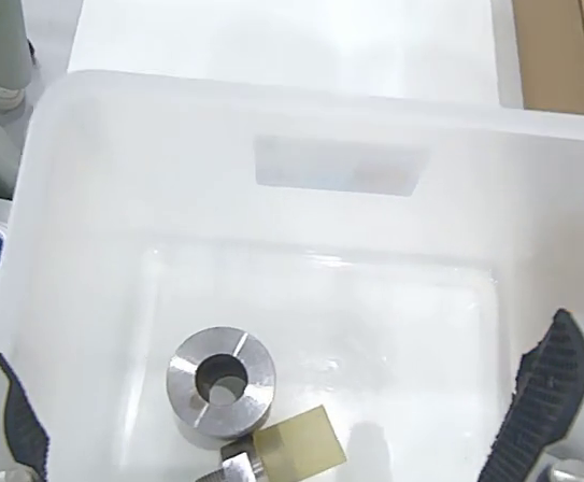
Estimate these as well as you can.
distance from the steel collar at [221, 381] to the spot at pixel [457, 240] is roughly 119 millimeters
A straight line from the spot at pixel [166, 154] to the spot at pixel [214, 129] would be 24 millimeters long.
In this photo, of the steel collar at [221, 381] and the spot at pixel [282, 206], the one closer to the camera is the steel collar at [221, 381].
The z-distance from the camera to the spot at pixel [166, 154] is 184 millimeters.
